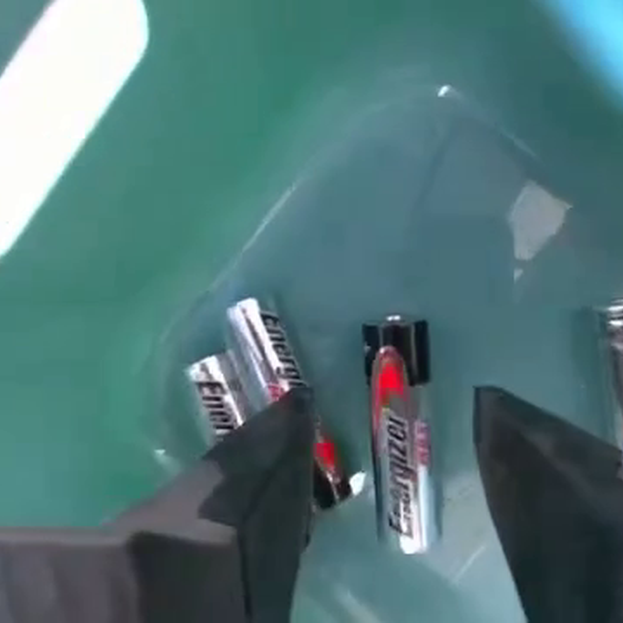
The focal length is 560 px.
Horizontal and vertical move so the jaws point at the battery seen at 398,431? I need it in inches.
0.0 inches left, 0.3 inches down
How far should the end effector advance along its axis to be level with the battery seen at 398,431? I need it in inches.
0.3 inches
